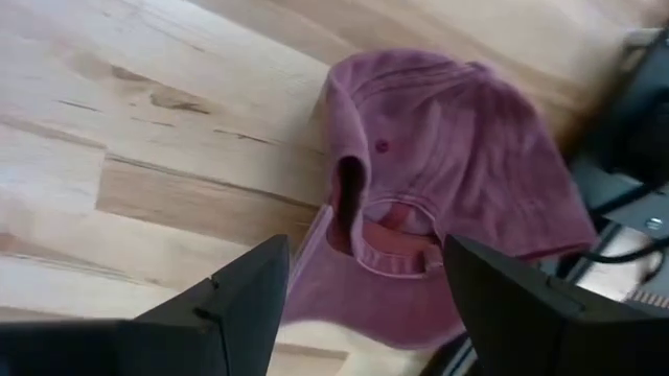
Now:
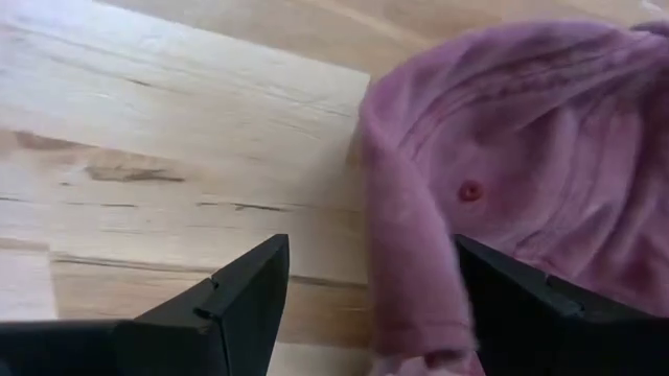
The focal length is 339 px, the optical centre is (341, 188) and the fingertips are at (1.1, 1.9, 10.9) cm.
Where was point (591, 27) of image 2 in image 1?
[441, 57]
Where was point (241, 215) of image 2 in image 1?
[241, 143]
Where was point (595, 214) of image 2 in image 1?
[451, 168]
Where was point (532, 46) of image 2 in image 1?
[412, 62]
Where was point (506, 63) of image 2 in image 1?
[400, 69]
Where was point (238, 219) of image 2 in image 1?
[238, 145]
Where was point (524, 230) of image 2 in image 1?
[411, 171]
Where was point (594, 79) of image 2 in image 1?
[445, 85]
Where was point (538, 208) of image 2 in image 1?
[419, 158]
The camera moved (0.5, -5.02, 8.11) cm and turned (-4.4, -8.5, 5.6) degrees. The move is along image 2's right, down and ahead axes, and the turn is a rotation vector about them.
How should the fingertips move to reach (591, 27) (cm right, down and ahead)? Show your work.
Match in image 1: (441, 57)
Lens distortion: small
Corrected for the turn = (441, 57) rotated by (4.4, 8.5, -5.6) degrees = (487, 5)
Disparity in x = 487 - 591 = -104 px
Pixels from centre = 487 - 341 = 146 px
Depth = (focal length * move right - pixels from centre * move ahead) / disparity = (339 * 0.5 - 146 * 8.11) / (-104) = (169.5 - 1184.06) / (-104) = -1014.56 / (-104) = 9.8 cm
Right of the camera = (x - centre x) * depth / focal length = (591 - 341) * 9.8 / 339 = 7.2 cm
Down from the camera = (y - centre y) * depth / focal length = (27 - 188) * 9.8 / 339 = -4.7 cm
Offset = (right, down, depth) - fingertips = (7.2, -4.7, 9.8) - (1.1, 1.9, 10.9) = (6.1, -6.6, -1.1) cm
Between the fingers? no
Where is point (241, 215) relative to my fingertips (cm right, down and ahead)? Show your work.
Match in image 1: (241, 143)
Lens distortion: small
Corrected for the turn = (241, 143) rotated by (4.4, 8.5, -5.6) degrees = (288, 126)
Disparity in y = 126 - 215 = -89 px
Pixels from centre = 126 - 188 = -62 px
Depth = (focal length * move down - pixels from centre * move ahead) / disparity = (339 * (-5.02) - (-62) * 8.11) / (-89) = (-1701.78 - (-502.82)) / (-89) = -1198.96 / (-89) = 13.5 cm
Right of the camera = (x - centre x) * depth / focal length = (241 - 341) * 13.5 / 339 = -4.0 cm
Down from the camera = (y - centre y) * depth / focal length = (215 - 188) * 13.5 / 339 = 1.1 cm
Offset = (right, down, depth) - fingertips = (-4.0, 1.1, 13.5) - (1.1, 1.9, 10.9) = (-5.1, -0.8, 2.6) cm
Between the fingers? no
